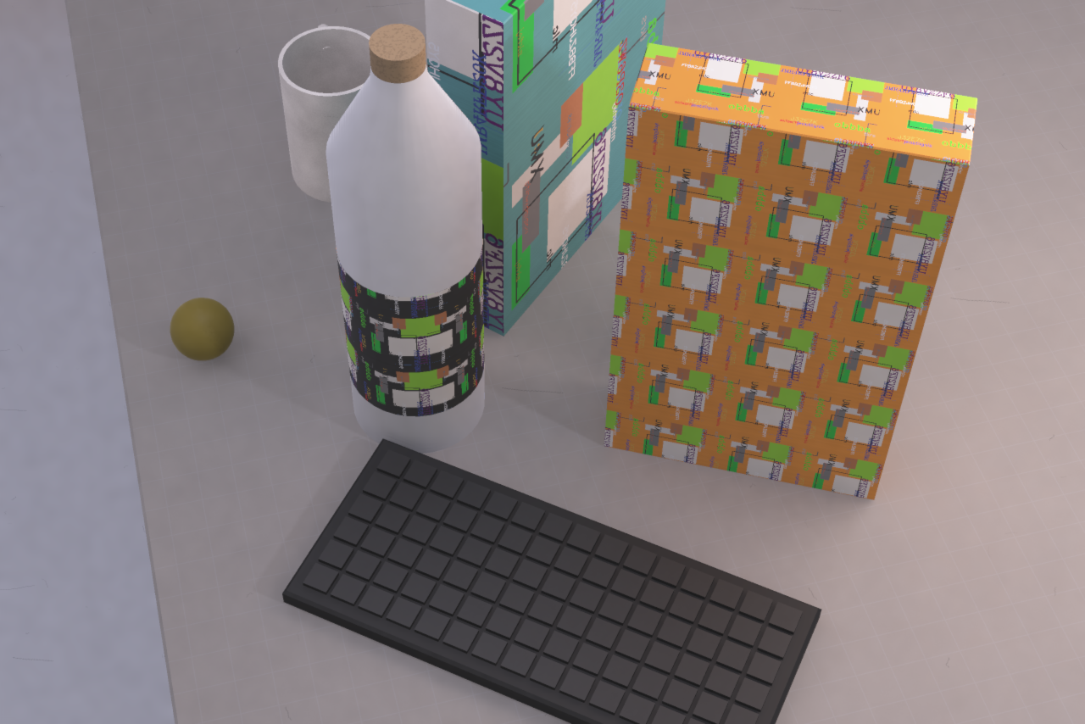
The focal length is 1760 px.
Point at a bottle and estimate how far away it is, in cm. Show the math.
Location: (409, 250)
Edges: (335, 246), (481, 230)
Span in pixels = √((481 - 335)² + (246 - 230)²) = 147 px
True span ≈ 8.6 cm
Distance from the camera = focal length × true span / span in pixels = 1760 × 8.6 / 147 = 103.0 cm
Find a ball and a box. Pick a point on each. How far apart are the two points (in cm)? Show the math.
Ball: pixel (202, 329), depth ≈ 116.6 cm
Box: pixel (776, 264), depth ≈ 98.8 cm
Difference across the image ≈ 35.9 cm
Depth difference = 116.6 - 98.8 = 17.8 cm
Distance = √(difference across the image² + depth difference²) = √(35.9² + 17.8²) = 40.1 cm
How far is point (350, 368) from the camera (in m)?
1.129
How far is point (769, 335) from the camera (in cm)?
103.5
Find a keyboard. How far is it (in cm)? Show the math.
Location: (548, 602)
Edges: (328, 522), (784, 700)
Span in pixels = √((784 - 328)² + (700 - 522)²) = 490 px
True span ≈ 30.0 cm
Distance from the camera = focal length × true span / span in pixels = 1760 × 30.0 / 490 = 107.8 cm
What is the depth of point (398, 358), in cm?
107.6
